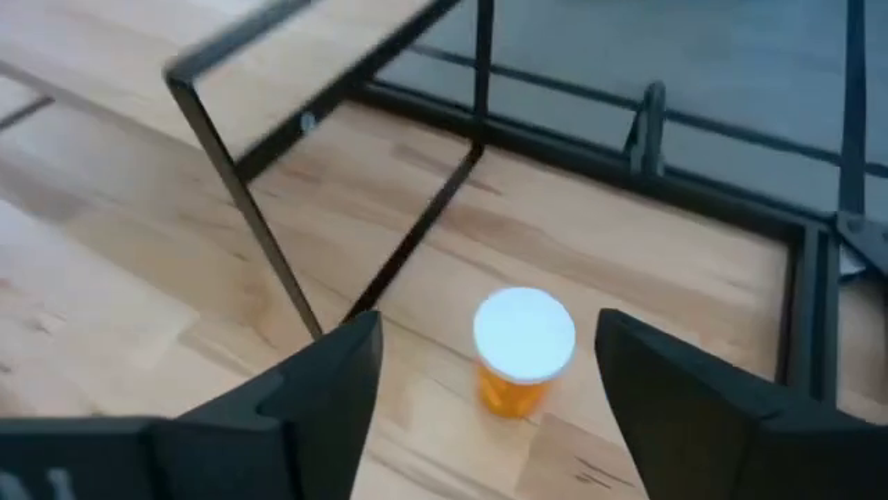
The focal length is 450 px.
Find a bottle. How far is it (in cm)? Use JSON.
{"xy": [523, 352], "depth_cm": 19.3}
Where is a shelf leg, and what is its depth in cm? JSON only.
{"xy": [249, 209], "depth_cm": 16.6}
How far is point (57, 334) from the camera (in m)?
0.279
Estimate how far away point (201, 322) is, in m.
0.281
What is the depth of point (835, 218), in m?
0.294
